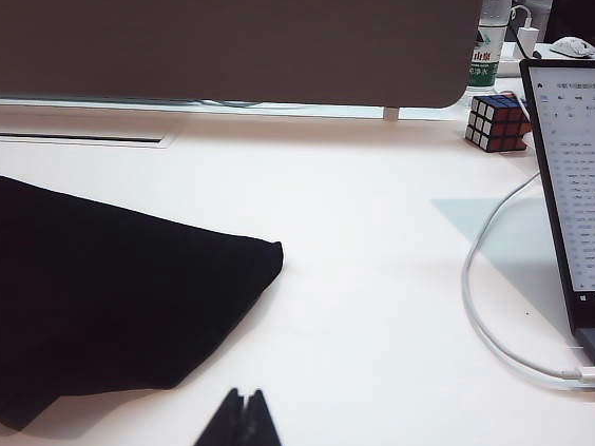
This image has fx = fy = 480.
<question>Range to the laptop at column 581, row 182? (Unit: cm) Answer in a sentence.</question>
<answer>The distance between the lens and the laptop at column 581, row 182 is 35.1 centimetres.</answer>
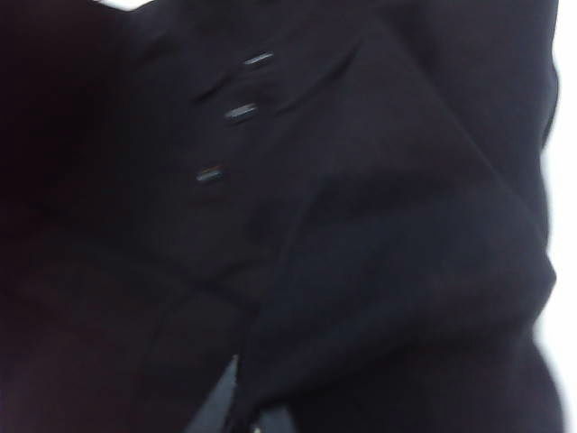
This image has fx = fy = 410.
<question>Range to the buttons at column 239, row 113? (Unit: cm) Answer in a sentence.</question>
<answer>The distance between the lens and the buttons at column 239, row 113 is 28.8 centimetres.</answer>
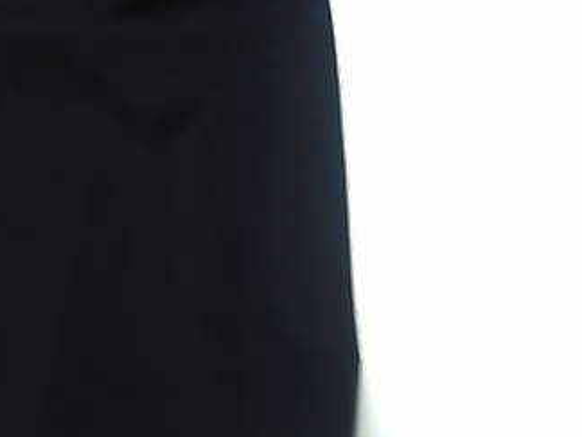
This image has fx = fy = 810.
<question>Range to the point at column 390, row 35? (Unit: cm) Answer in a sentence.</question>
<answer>The distance between the lens and the point at column 390, row 35 is 28.5 centimetres.</answer>
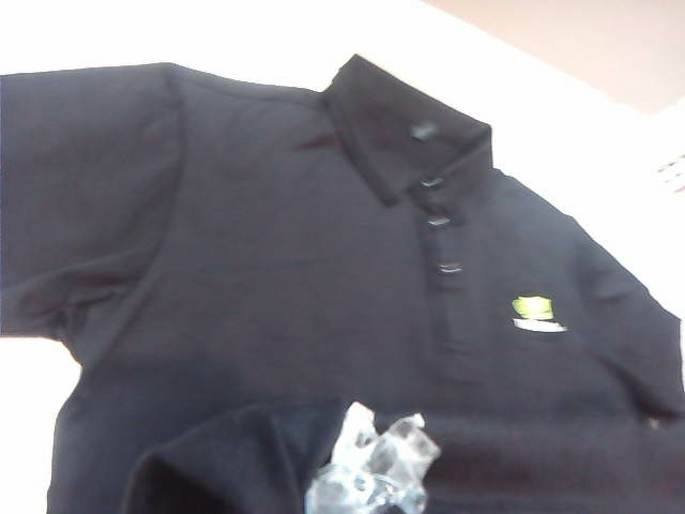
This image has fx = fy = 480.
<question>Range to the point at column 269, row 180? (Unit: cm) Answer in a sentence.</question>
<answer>The distance between the lens and the point at column 269, row 180 is 33.8 centimetres.</answer>
